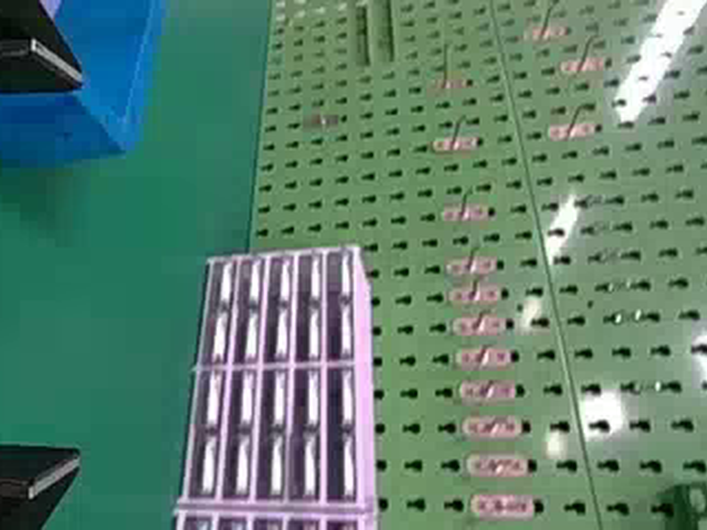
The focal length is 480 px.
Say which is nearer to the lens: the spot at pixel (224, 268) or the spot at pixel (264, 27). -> the spot at pixel (224, 268)
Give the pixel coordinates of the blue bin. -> (80, 126)
